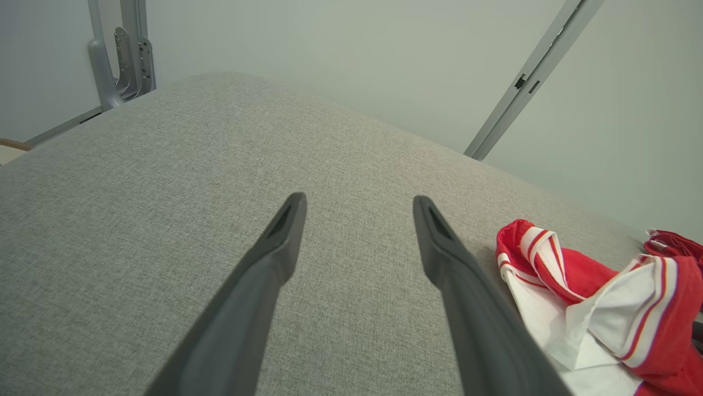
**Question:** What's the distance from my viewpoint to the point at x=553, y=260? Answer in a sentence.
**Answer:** From where the picture was taken, the point at x=553, y=260 is about 25 centimetres away.

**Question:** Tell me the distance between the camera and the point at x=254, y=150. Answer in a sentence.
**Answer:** The distance between the lens and the point at x=254, y=150 is 28 centimetres.

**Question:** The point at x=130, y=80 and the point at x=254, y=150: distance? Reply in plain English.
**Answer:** Straight-line distance, the point at x=130, y=80 to the point at x=254, y=150: 68 centimetres.

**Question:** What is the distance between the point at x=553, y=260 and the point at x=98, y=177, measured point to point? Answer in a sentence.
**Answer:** The straight-line distance between the point at x=553, y=260 and the point at x=98, y=177 is 40 centimetres.

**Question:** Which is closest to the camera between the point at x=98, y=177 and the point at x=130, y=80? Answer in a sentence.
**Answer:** Looking at the point at x=98, y=177 and the point at x=130, y=80, what sits nearer the lens is the point at x=98, y=177.

